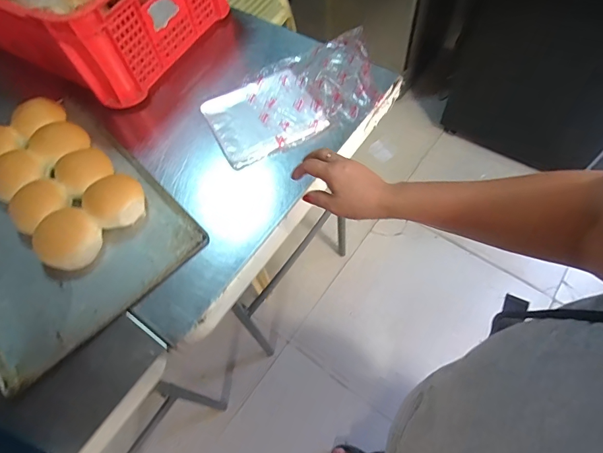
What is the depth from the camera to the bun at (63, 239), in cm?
58.9
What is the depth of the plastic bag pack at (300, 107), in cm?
70.4
